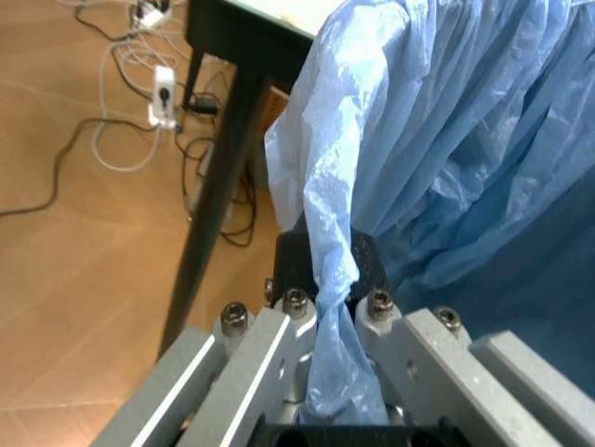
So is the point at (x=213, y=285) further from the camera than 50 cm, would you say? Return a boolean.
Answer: True
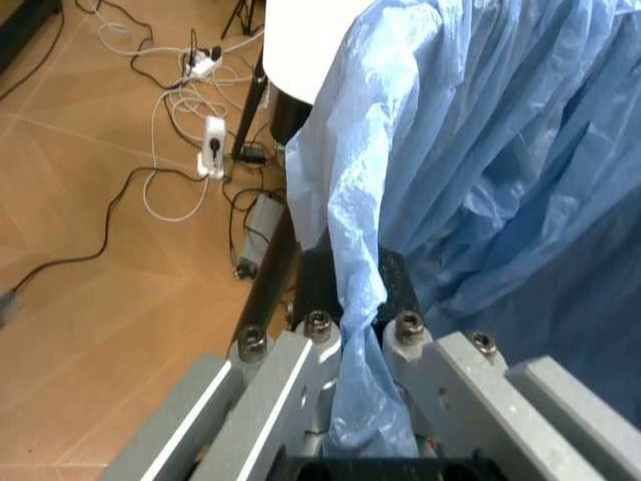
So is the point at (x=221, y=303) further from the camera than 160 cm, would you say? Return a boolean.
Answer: False
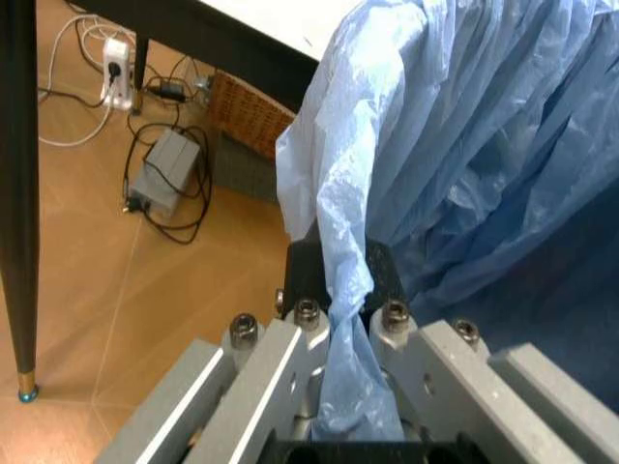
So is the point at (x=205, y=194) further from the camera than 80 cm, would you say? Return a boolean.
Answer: True
